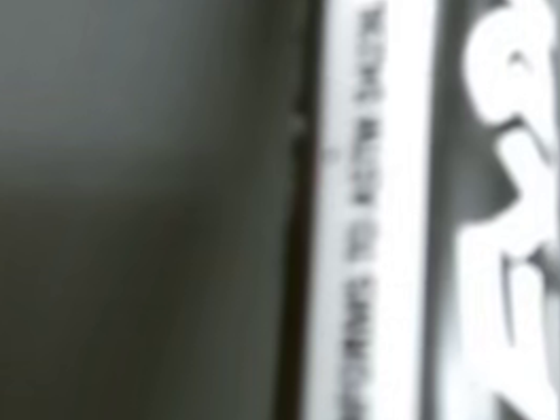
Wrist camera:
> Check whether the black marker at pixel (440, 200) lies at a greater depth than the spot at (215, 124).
no
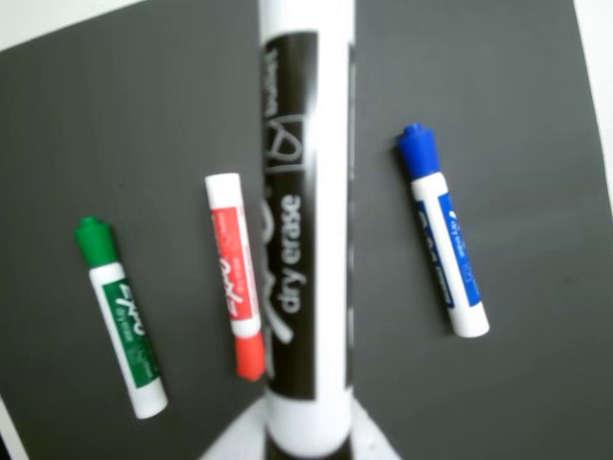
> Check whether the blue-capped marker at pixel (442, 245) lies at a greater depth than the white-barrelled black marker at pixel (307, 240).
yes
